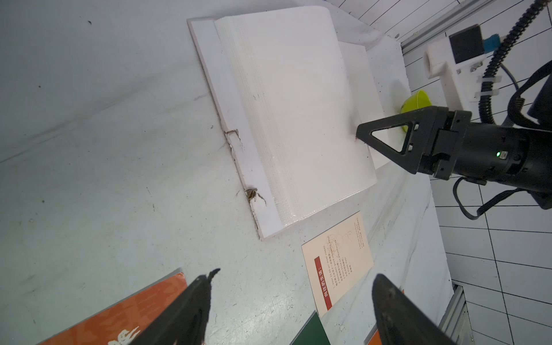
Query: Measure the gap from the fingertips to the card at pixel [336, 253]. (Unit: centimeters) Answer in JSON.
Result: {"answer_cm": 22.2}
